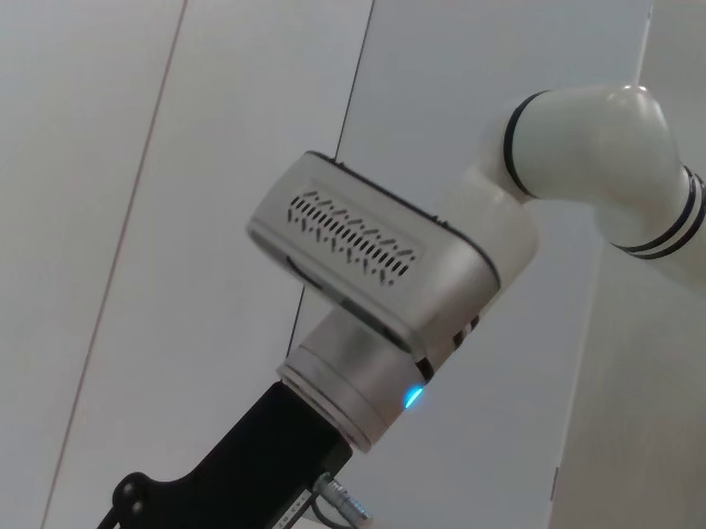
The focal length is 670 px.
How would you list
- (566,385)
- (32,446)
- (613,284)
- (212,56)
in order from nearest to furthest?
1. (32,446)
2. (212,56)
3. (566,385)
4. (613,284)

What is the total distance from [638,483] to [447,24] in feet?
3.85

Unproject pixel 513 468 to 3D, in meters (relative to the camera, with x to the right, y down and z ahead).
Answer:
(0.213, 0.256, 0.860)

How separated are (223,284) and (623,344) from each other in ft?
3.90

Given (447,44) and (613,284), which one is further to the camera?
(613,284)

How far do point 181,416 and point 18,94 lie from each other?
0.39 metres

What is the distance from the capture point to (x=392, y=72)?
0.99 metres

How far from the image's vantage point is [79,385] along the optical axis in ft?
1.95

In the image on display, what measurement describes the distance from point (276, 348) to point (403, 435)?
0.21 metres

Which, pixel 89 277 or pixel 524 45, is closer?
pixel 89 277

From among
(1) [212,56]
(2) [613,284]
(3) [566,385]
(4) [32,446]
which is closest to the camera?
(4) [32,446]

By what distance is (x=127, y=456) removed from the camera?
67.5cm

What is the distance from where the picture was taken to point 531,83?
36.82 inches

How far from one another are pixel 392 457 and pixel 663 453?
3.210ft

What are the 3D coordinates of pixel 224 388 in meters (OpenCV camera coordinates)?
(-0.146, 0.146, 0.813)

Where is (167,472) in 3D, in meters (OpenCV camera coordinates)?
(-0.195, 0.225, 0.742)

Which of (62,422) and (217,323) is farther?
(217,323)

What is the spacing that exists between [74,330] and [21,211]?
4.70 inches

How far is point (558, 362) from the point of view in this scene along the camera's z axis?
86.9 cm

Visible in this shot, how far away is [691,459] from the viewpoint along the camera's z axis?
1565 millimetres

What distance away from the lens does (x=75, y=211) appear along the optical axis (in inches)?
21.83

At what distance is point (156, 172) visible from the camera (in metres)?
0.64

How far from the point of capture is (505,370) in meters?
0.88
